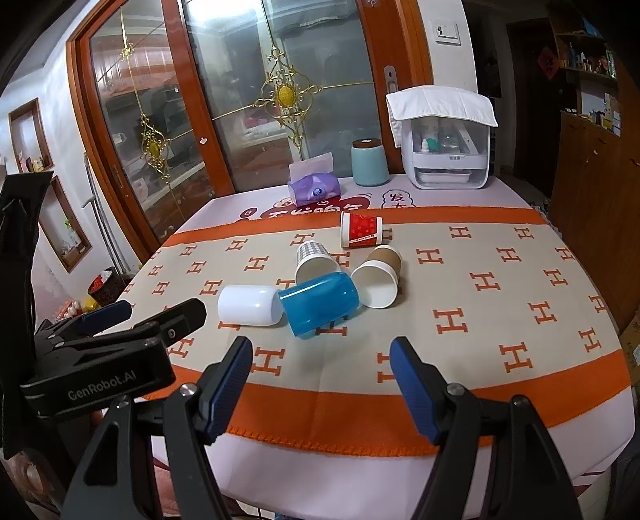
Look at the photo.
If I'm looking through this camera, how far away is point (x=282, y=161)? Tell me briefly.
Point (x=282, y=161) is at a depth of 0.875 m.
If I'm looking through this camera, how far away is point (x=375, y=79)? Tell me briefly.
Point (x=375, y=79) is at a depth of 0.622 m.
If I'm looking through this camera, how far away is point (x=211, y=398)? Tell me briefly.
Point (x=211, y=398) is at a depth of 0.074 m.
If I'm looking through this camera, how far away is point (x=303, y=439)? Tell me briefly.
Point (x=303, y=439) is at a depth of 0.223 m.
